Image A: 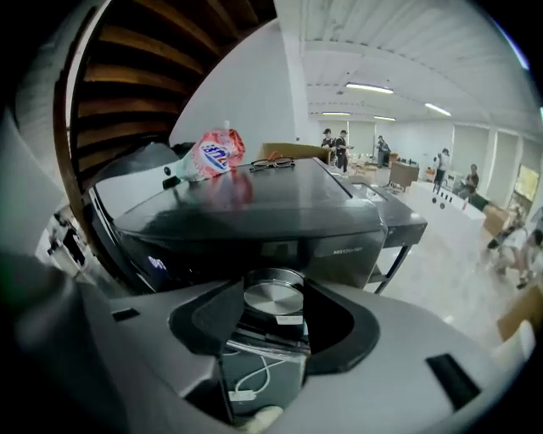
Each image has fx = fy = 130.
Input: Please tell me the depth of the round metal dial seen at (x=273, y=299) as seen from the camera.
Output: Looks like 10.4cm.
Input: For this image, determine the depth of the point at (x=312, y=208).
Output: Its depth is about 12.2cm.
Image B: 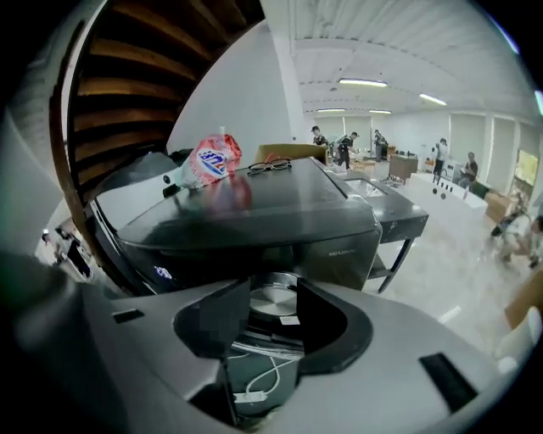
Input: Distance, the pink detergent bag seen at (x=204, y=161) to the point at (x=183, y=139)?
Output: The distance is about 158.9cm.
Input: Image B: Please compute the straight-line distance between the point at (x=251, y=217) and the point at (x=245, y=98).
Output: My estimate is 168.0cm.
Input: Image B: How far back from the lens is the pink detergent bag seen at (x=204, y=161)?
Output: Somewhere near 41.8cm.
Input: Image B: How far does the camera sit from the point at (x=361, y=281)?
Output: 11.3cm or so.
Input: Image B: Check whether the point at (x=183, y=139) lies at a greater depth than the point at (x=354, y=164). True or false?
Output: False.
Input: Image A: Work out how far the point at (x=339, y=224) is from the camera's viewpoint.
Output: Roughly 10.3cm from the viewpoint.
